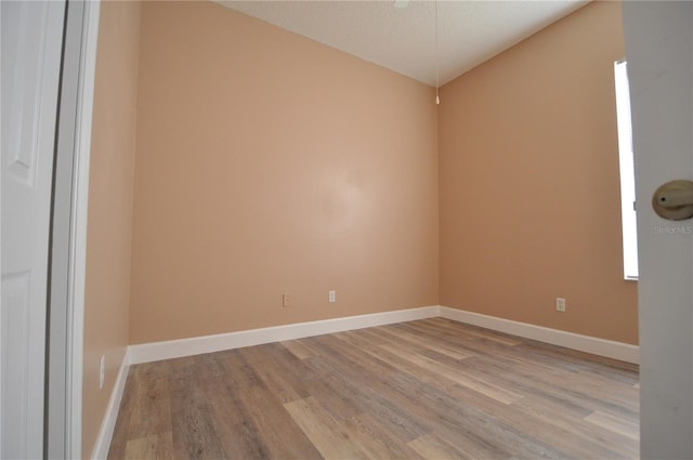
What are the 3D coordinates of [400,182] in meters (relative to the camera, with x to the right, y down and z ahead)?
(0.66, -0.58, 3.69)

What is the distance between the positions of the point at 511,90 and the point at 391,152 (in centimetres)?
138

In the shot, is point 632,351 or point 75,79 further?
point 632,351

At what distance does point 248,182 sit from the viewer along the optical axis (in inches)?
107

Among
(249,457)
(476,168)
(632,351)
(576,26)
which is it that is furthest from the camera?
(476,168)

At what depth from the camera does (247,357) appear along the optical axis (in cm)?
236

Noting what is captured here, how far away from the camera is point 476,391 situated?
71.3 inches

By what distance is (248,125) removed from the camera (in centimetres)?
274

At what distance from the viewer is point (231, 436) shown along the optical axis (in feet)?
4.57

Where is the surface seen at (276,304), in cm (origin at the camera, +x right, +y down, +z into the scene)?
(-65, 70, 281)

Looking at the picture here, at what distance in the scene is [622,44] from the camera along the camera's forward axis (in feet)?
7.81

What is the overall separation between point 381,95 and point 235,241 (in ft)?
7.88

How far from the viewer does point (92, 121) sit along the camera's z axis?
100 cm

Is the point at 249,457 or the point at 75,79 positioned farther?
the point at 249,457

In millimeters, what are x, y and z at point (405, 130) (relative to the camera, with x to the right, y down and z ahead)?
(739, -1247, 3762)

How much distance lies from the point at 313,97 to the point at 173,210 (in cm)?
174

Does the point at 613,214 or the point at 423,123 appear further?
the point at 423,123

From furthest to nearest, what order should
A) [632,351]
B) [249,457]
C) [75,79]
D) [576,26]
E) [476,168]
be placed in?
1. [476,168]
2. [576,26]
3. [632,351]
4. [249,457]
5. [75,79]

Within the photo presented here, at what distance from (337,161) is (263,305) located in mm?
1641

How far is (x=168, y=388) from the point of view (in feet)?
6.07

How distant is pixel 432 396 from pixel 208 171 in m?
2.36

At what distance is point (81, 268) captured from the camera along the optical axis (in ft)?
2.91

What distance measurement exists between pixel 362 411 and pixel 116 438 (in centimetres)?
115
